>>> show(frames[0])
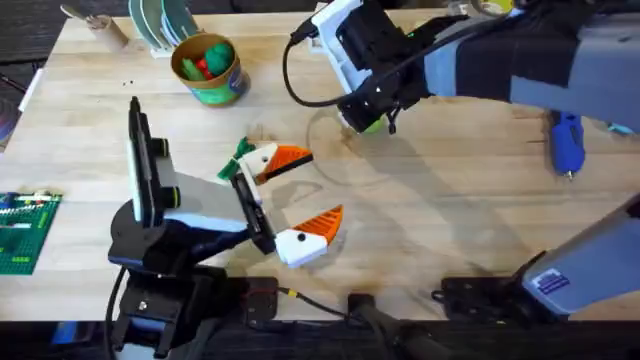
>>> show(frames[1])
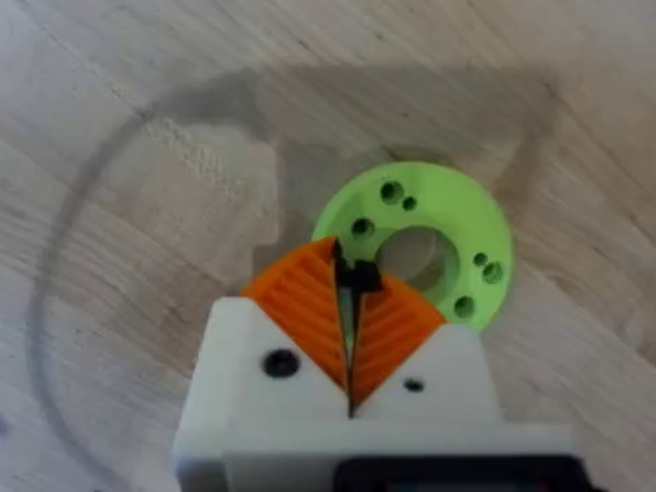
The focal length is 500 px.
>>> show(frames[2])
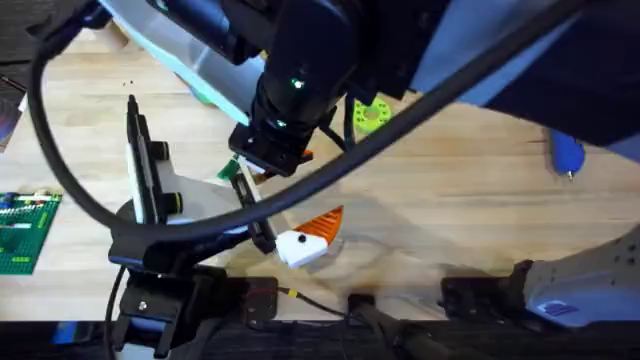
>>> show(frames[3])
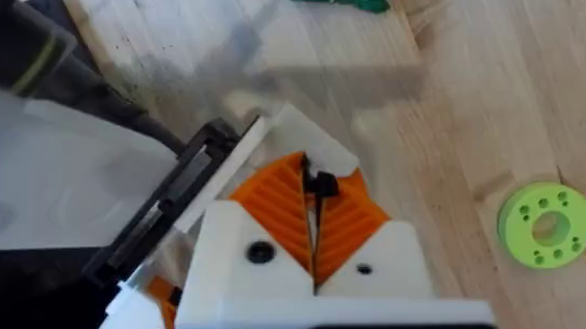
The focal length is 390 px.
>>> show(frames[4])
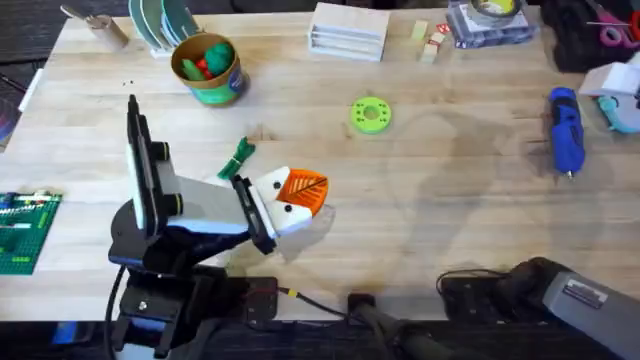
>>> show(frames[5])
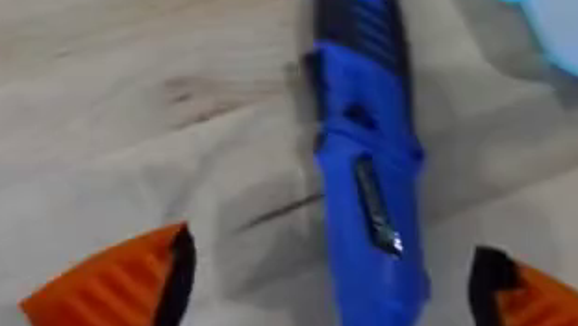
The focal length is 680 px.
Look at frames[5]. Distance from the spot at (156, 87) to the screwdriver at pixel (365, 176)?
Best guess: 0.123 meters.

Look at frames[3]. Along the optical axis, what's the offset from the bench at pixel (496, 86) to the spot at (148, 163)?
Something like -0.189 meters.

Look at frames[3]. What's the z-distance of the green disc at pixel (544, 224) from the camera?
About 0.397 meters from the camera.

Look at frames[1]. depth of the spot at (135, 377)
About 0.228 meters.

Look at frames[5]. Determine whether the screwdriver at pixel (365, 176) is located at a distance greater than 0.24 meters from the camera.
yes

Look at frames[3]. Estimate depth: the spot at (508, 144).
It's 0.385 meters away.

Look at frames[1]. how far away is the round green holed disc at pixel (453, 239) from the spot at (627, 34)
approx 0.121 meters

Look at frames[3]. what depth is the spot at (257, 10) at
The spot at (257, 10) sits about 0.365 meters away.

